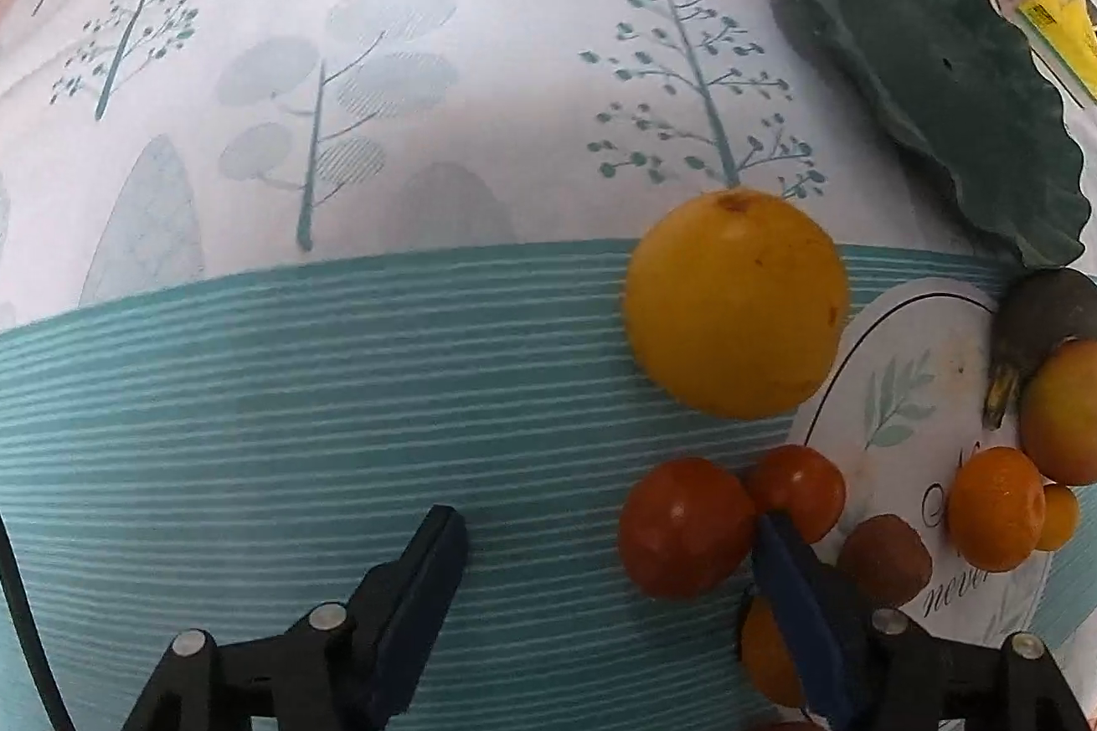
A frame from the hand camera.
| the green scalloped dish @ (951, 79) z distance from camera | 18.6 cm |
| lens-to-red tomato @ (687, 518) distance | 10.8 cm |
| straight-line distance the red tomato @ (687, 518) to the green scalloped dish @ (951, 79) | 26.0 cm |
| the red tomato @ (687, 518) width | 3.3 cm |
